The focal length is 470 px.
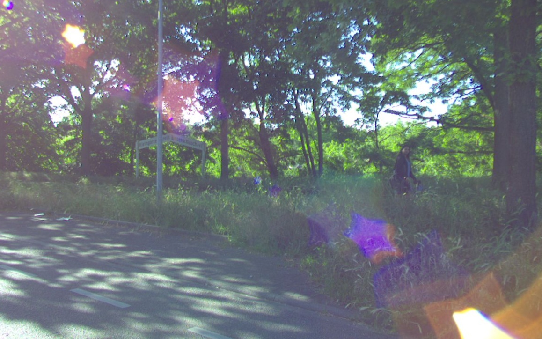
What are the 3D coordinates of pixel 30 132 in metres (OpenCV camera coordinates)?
(-17.60, -2.59, 32.30)

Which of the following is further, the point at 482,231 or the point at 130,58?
the point at 130,58

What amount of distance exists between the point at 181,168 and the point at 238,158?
146 inches

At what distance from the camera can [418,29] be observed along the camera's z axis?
837 centimetres

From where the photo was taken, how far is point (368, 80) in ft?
77.5

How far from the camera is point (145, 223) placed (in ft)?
32.4

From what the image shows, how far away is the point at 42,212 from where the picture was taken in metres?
11.6

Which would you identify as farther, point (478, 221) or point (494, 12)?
point (478, 221)

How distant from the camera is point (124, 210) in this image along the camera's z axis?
10709mm

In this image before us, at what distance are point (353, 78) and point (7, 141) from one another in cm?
2383

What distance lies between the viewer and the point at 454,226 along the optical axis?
6.01 metres

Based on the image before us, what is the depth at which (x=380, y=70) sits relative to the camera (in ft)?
90.9

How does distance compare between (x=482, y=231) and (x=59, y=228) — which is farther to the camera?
(x=59, y=228)

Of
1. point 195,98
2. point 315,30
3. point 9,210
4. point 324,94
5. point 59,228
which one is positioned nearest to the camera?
point 315,30

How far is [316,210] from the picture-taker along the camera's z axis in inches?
292

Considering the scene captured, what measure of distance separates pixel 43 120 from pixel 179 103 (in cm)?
2171

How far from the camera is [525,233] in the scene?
211 inches

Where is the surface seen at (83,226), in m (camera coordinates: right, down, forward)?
(-4.10, 1.23, 9.87)

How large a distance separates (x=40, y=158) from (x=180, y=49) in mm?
17874

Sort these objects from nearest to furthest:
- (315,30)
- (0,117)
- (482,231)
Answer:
(315,30) → (482,231) → (0,117)

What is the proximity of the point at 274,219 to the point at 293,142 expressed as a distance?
18.0 meters

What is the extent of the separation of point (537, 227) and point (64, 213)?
959cm

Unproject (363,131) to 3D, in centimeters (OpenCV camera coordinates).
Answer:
(481, -195, 2530)
